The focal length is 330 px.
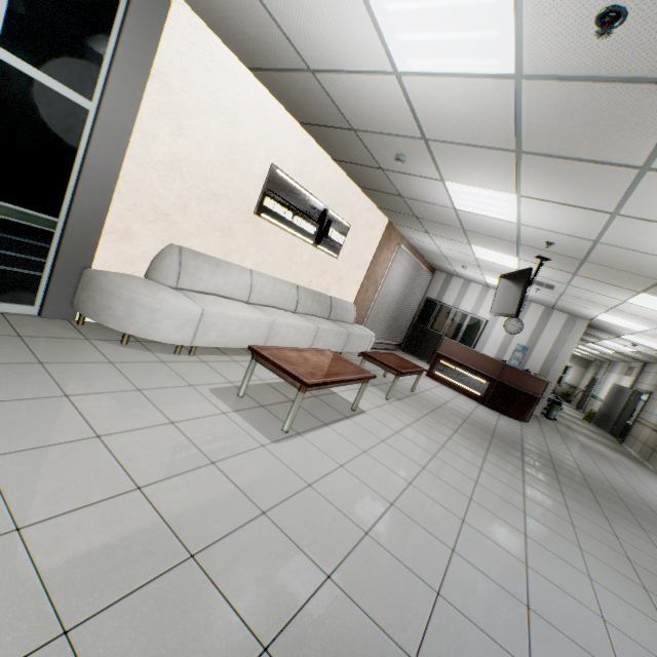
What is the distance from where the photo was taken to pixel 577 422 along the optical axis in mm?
13180

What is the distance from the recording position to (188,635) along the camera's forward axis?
1237 millimetres

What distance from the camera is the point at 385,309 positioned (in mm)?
9852

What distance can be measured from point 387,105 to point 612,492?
6818 mm

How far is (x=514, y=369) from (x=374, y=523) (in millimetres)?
7107

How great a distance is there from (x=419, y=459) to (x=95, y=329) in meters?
3.75

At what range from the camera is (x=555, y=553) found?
2.87m

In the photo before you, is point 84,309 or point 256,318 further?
point 256,318

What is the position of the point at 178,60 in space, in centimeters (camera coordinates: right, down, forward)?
(-150, -267, 327)

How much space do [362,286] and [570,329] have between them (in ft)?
23.0

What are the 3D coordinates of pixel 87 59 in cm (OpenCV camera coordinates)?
(-206, -231, 282)

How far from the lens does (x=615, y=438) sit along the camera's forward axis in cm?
1281

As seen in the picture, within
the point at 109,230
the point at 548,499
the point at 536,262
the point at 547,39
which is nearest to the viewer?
the point at 547,39

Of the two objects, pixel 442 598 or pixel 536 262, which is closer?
pixel 442 598

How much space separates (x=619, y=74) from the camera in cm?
205

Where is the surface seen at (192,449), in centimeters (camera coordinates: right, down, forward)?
(-94, 83, 226)

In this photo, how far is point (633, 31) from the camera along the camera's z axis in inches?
70.1

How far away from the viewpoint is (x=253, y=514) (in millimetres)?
1922

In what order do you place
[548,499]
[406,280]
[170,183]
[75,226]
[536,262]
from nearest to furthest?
[75,226] < [170,183] < [548,499] < [536,262] < [406,280]

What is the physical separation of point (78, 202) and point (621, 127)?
4.58 m

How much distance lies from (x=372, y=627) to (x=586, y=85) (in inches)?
137

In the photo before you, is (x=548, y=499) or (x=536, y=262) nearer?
(x=548, y=499)

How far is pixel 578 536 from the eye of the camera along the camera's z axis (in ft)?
11.1
